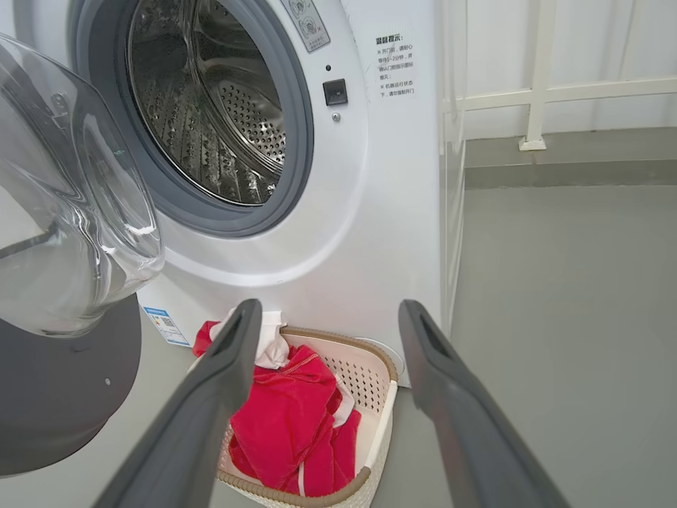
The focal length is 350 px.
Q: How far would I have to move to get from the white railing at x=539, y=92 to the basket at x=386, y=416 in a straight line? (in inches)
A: 44.3 inches
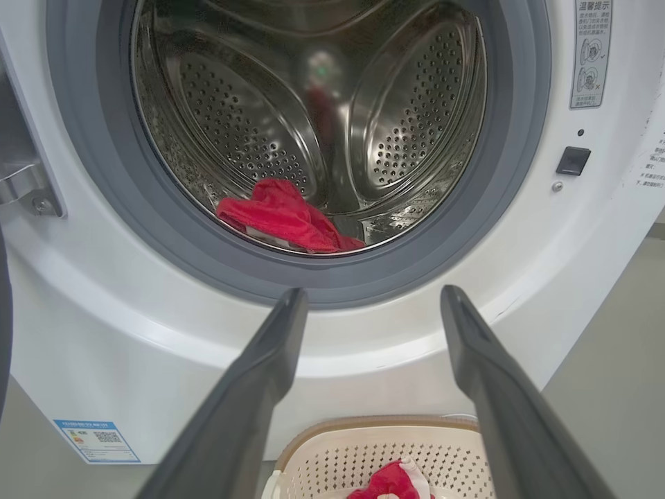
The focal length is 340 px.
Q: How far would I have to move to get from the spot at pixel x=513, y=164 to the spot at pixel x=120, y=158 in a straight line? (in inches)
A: 11.4 inches
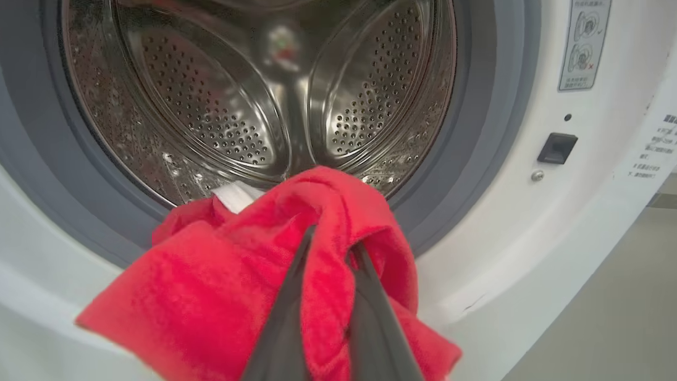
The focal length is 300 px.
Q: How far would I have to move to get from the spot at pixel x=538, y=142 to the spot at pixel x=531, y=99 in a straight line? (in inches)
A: 1.3 inches
